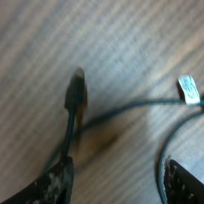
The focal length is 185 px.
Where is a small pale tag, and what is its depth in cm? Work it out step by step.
Position in the image: (188, 90)
Endpoints: (184, 75), (194, 104)
Span in pixels = sqrt((194 - 184)^2 + (104 - 75)^2) = 31 px
Real span: about 2.2 cm
Depth = focal length * real span / span in pixels = 185 * 2.2 / 31 = 13.1 cm
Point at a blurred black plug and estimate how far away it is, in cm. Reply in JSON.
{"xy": [74, 93], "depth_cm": 13.3}
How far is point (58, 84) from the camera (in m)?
0.136
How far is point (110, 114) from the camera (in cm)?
13.7
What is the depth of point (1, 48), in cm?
13.4
